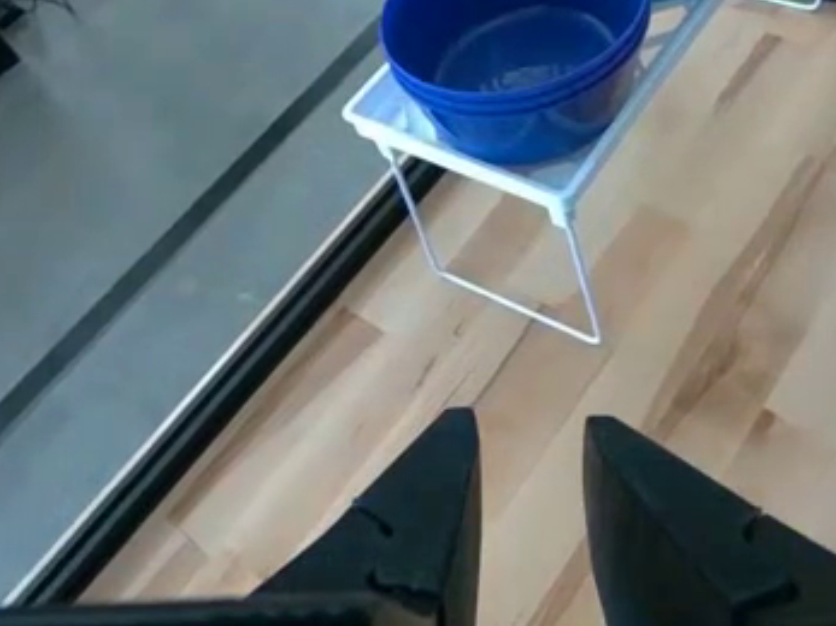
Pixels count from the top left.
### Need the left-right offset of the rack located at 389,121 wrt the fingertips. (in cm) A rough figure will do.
left by 5 centimetres

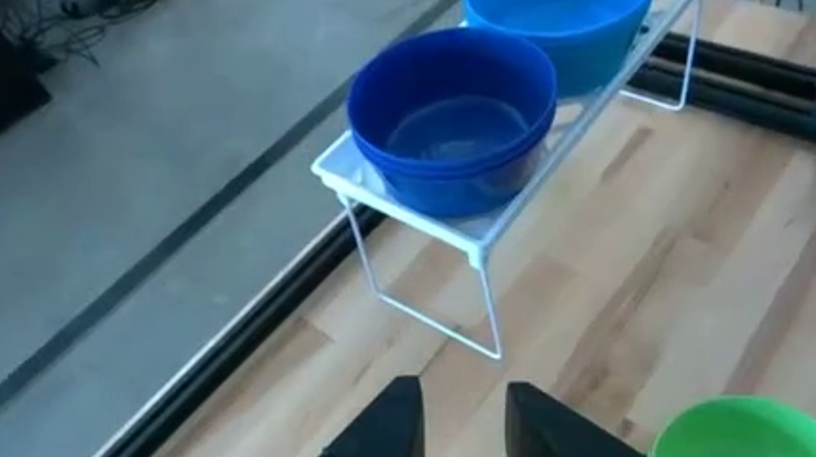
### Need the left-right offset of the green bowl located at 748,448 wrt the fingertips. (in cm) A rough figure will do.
right by 20 centimetres

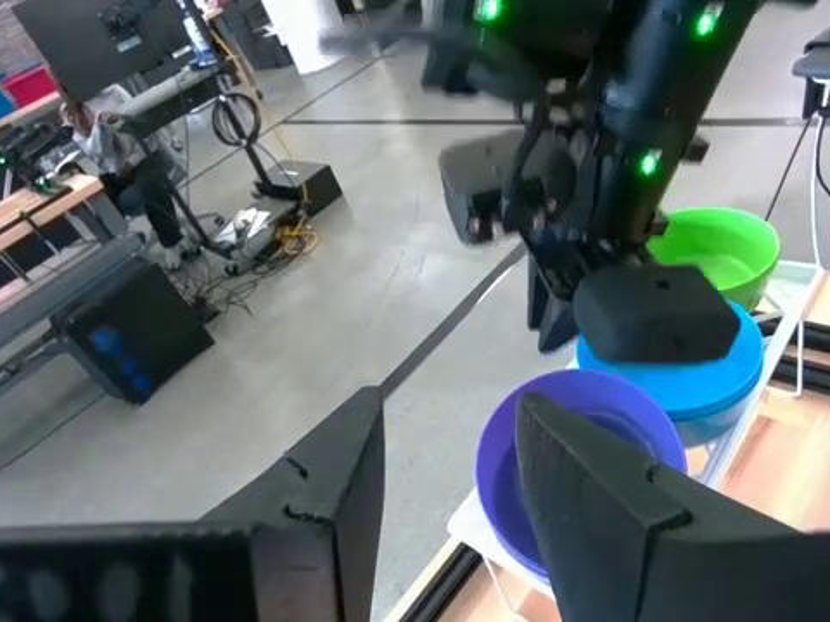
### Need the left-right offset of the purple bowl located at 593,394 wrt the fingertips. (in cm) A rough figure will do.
right by 11 centimetres

